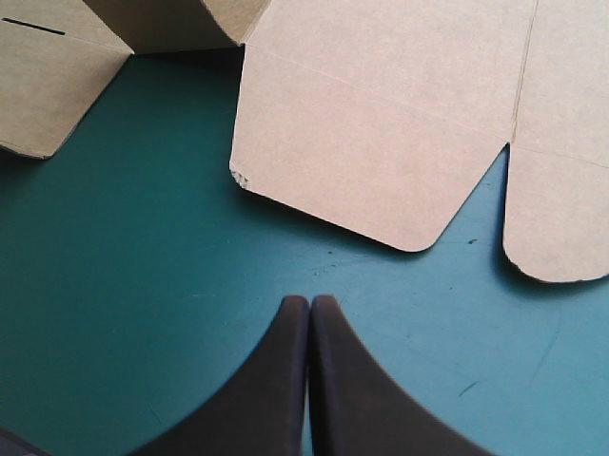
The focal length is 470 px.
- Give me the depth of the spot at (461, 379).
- 22.6 cm
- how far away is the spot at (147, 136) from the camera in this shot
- 30.6 cm
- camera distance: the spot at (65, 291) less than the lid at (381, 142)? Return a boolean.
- true
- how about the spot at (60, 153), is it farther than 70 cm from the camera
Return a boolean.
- false
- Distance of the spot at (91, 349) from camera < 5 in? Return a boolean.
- false
